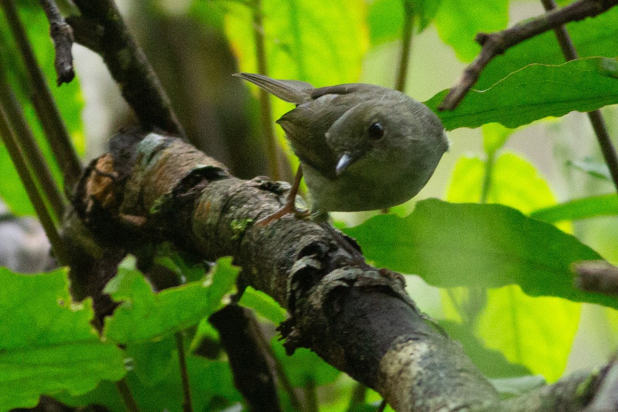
Query: Distance, the spot at (296, 64) to the gray-green bird at (356, 143)? Measure in cm.
Result: around 12.4 centimeters
Query: Which lies at the greater depth: the spot at (296, 64) or the spot at (341, 147)?
Result: the spot at (296, 64)
Query: I'd like to know the distance between the spot at (428, 221) and the spot at (341, 147). Measure in cm.
Result: around 6.9 centimeters
Query: Tell me which of the spot at (428, 221) and the spot at (39, 95) is more distant from the lens.
Result: the spot at (39, 95)
Query: How far is the gray-green bird at (356, 143) from me, looking through this camera? Measure in cm.
Result: around 41.6 centimeters
